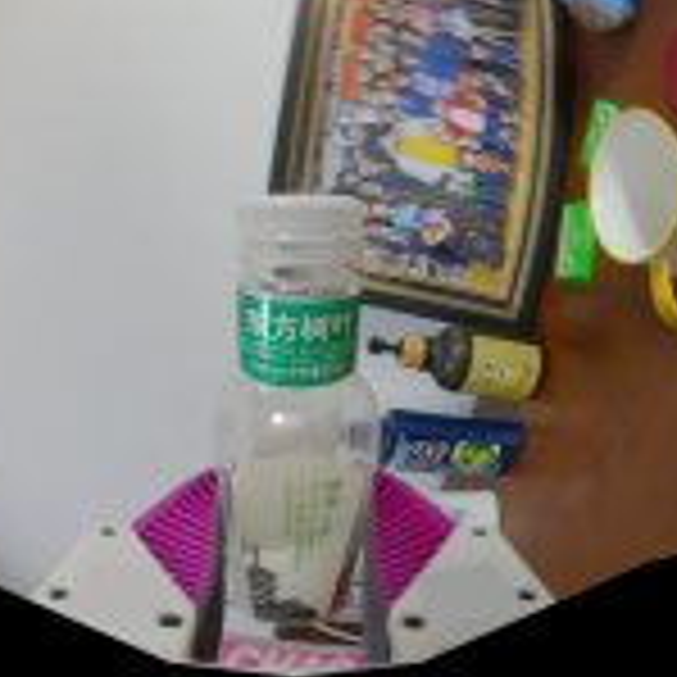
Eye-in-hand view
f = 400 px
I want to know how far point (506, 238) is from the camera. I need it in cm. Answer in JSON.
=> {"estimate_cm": 42.3}
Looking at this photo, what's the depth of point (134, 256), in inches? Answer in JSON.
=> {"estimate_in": 20.0}
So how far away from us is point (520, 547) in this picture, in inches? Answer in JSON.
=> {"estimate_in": 14.0}
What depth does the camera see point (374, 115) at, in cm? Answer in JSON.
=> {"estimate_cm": 40.6}
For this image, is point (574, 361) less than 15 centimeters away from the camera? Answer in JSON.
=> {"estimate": false}
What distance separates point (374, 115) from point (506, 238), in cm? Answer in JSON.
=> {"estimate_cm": 20.8}
